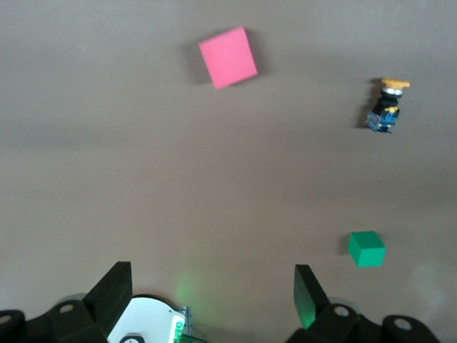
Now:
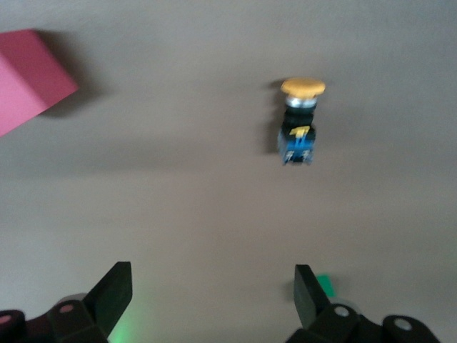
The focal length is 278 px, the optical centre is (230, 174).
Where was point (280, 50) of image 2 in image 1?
[382, 59]
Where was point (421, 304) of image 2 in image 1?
[437, 265]
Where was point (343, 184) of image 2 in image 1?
[401, 155]
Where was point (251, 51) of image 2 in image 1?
[365, 58]
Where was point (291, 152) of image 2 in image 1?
[381, 123]
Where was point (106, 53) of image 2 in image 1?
[279, 48]
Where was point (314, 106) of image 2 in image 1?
[401, 95]
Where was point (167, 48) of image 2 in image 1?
[316, 50]
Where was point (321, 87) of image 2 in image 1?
[408, 83]
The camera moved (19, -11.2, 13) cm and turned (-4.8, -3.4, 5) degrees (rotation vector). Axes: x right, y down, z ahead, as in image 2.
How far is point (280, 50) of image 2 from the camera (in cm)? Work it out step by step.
Match in image 1: (382, 59)
Lens distortion: small
Without the rotation = (382, 59) rotated by (4.8, 3.4, -5) degrees = (399, 11)
Parallax in x = 399 - 280 = 119 px
Pixels from centre = 399 - 230 = 169 px
Depth = (focal length * move right - pixels from centre * move ahead) / parallax = (278 * 19 - 169 * 13) / 119 = (5282 - 2197) / 119 = 3085 / 119 = 25.9 cm
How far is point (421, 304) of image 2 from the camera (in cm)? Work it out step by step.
Match in image 1: (437, 265)
Lens distortion: small
Without the rotation = (437, 265) rotated by (4.8, 3.4, -5) degrees = (465, 224)
Parallax in y = 224 - 304 = -80 px
Pixels from centre = 224 - 174 = 50 px
Depth = (focal length * move down - pixels from centre * move ahead) / parallax = (278 * (-11.2) - 50 * 13) / (-80) = (-3113.6 - 650) / (-80) = -3763.6 / (-80) = 47.0 cm
